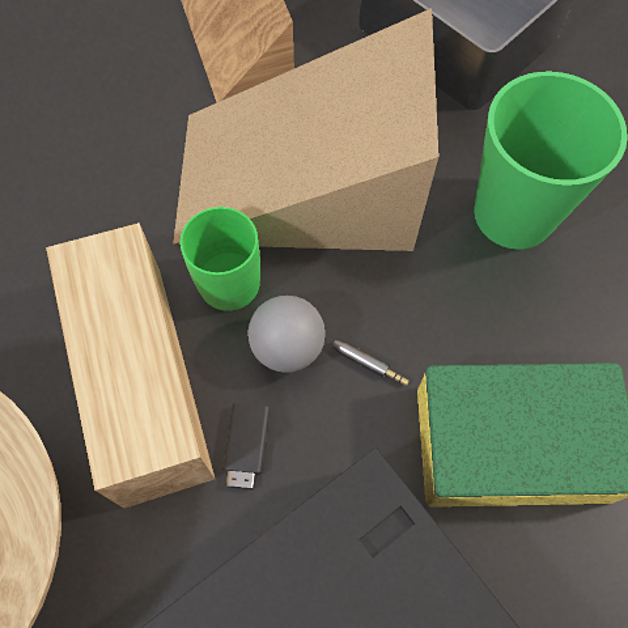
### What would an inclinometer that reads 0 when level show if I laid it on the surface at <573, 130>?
83°.

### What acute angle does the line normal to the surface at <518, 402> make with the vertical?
0°.

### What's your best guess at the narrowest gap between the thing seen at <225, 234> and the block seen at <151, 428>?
17mm.

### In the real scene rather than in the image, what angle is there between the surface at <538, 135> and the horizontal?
83°.

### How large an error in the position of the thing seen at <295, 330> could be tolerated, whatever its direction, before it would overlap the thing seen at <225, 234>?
13mm.

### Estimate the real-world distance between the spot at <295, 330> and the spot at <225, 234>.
80mm.

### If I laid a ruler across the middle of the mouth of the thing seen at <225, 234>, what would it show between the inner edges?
39mm.

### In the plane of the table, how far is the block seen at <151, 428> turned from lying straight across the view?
72°.

